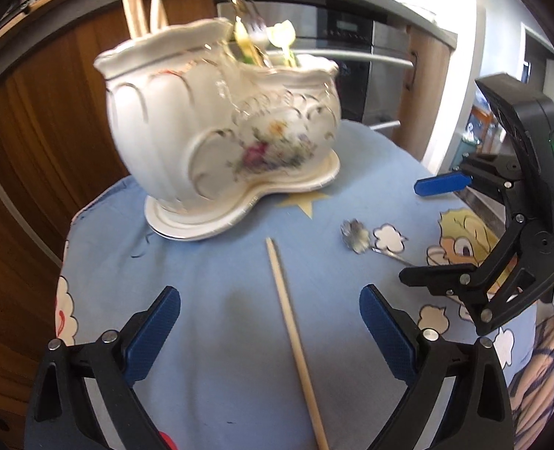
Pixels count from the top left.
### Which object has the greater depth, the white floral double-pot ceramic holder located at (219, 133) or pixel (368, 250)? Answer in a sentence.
From the camera's viewpoint, the farther of the white floral double-pot ceramic holder located at (219, 133) and pixel (368, 250) is pixel (368, 250).

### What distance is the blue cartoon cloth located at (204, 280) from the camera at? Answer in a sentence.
The blue cartoon cloth located at (204, 280) has a depth from the camera of 6 in.

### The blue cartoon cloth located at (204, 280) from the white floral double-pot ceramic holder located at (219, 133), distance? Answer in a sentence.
distance from the blue cartoon cloth located at (204, 280) to the white floral double-pot ceramic holder located at (219, 133) is roughly 4 in

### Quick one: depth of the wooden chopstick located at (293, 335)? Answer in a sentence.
The photo places the wooden chopstick located at (293, 335) at a depth of 5 in.

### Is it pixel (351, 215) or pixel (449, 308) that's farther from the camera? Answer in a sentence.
Of pixel (351, 215) and pixel (449, 308), the more remote from the camera is pixel (351, 215).

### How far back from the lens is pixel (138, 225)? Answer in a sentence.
From the look of it, pixel (138, 225) is 7 in from the camera.

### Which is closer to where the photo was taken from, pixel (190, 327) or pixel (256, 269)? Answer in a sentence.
Between pixel (190, 327) and pixel (256, 269), the one that comes first in depth is pixel (190, 327).

